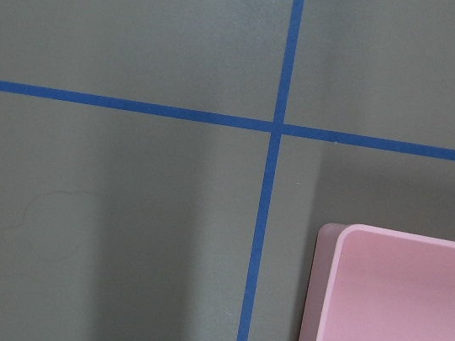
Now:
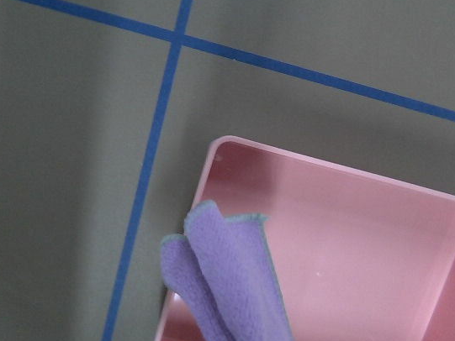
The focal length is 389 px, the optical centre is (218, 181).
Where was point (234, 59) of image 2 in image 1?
[336, 141]
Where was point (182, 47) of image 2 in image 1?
[282, 136]
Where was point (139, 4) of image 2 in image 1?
[238, 101]
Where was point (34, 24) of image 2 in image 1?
[144, 131]
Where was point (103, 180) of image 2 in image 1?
[211, 275]
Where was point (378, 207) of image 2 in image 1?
out of view
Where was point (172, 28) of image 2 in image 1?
[271, 119]
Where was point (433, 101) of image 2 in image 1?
out of view
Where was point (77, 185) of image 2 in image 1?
[186, 282]
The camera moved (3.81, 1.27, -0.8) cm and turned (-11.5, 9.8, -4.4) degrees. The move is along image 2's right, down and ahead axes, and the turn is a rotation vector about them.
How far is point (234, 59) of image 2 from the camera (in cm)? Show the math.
Same point in image 1: (336, 141)
Lens distortion: small
Without the rotation = (336, 141) rotated by (11.5, -9.8, 4.4) degrees = (275, 69)
Parallax in x = 275 - 234 = 41 px
Pixels from centre = 275 - 218 = 57 px
Depth = (focal length * move right - pixels from centre * move ahead) / parallax = (389 * 3.81 - 57 * (-0.8)) / 41 = (1482.09 - (-45.6)) / 41 = 1527.69 / 41 = 37.3 cm
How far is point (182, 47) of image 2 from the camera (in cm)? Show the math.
Same point in image 1: (282, 136)
Lens distortion: small
Without the rotation = (282, 136) rotated by (11.5, -9.8, 4.4) degrees = (222, 58)
Parallax in x = 222 - 182 = 40 px
Pixels from centre = 222 - 218 = 4 px
Depth = (focal length * move right - pixels from centre * move ahead) / parallax = (389 * 3.81 - 4 * (-0.8)) / 40 = (1482.09 - (-3.2)) / 40 = 1485.29 / 40 = 37.1 cm
